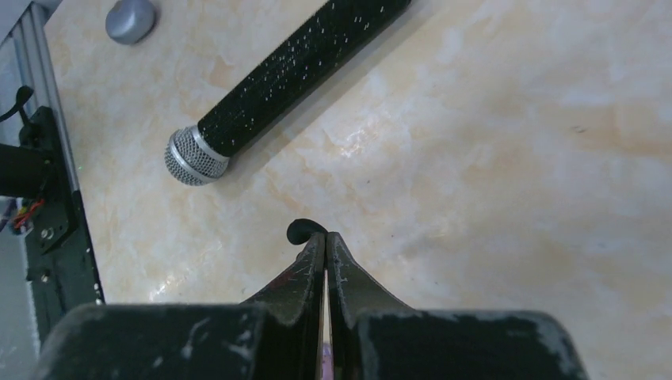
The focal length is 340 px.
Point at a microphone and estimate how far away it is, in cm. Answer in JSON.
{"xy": [349, 21], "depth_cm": 23.8}
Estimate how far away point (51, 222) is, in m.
0.414
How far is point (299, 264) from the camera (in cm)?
10.5
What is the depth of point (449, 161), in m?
0.224
